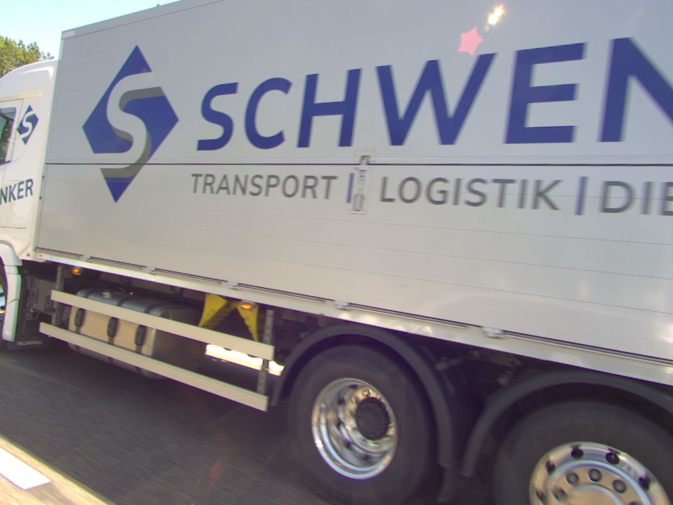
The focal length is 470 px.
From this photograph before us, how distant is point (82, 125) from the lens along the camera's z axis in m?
4.82

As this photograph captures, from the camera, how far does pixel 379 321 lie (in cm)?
285

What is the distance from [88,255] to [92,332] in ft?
2.35

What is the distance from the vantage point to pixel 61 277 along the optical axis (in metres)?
4.66

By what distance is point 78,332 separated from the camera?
4.54 m

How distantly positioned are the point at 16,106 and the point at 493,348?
579 centimetres

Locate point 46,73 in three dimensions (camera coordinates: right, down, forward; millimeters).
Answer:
(-3371, -1997, 5444)

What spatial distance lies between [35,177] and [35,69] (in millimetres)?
1415

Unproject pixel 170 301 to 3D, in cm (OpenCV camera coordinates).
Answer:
(-166, 47, 465)

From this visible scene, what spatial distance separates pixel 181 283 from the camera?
3.79 m

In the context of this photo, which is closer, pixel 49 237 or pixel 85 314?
pixel 85 314

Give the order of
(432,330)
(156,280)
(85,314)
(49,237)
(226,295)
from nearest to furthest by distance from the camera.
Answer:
1. (432,330)
2. (226,295)
3. (156,280)
4. (85,314)
5. (49,237)

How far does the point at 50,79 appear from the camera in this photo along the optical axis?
5320mm

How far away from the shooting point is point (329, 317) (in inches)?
119

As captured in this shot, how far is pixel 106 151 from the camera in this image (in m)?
4.40

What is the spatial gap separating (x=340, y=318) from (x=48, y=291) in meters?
3.60

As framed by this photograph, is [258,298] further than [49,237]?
No

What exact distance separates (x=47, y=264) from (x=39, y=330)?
66 centimetres

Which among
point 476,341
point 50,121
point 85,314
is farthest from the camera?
point 50,121

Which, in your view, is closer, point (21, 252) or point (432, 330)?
point (432, 330)

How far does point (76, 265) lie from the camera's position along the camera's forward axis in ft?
15.0

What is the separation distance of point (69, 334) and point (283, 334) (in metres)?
2.34

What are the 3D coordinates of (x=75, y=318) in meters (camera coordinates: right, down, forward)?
(-2.54, 0.62, 4.51)
